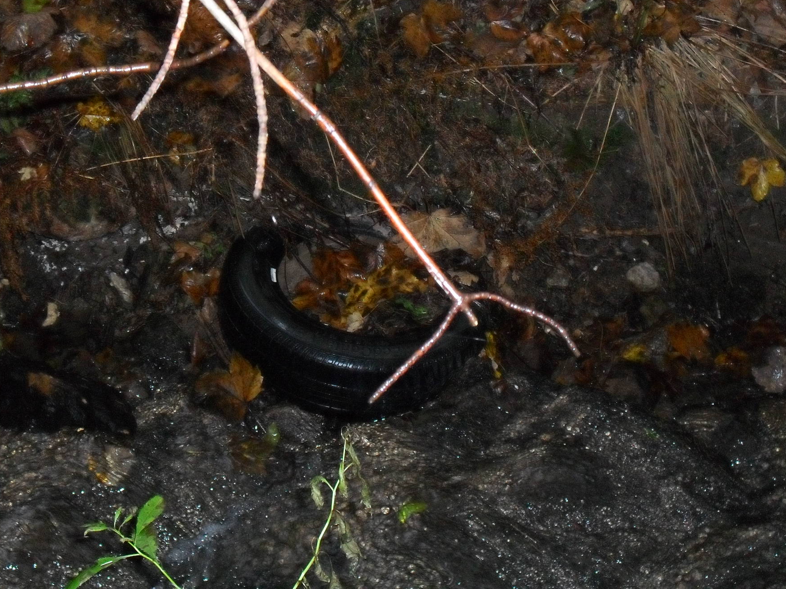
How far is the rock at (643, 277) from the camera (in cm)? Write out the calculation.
Edge pixels: (626, 277), (660, 277)
True size ≈ 7.8 cm
Size in the image = 660 - 626 = 34 px
Focal length ≈ 1510 px
Distance from the camera = focal length * true size / size in the image = 1510 * 7.8 / 34 = 346.4 cm
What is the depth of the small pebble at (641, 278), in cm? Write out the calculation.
Edge pixels: (625, 277), (660, 277)
True size ≈ 7.8 cm
Size in the image = 660 - 625 = 35 px
Distance from the camera = focal length * true size / size in the image = 1510 * 7.8 / 35 = 336.5 cm
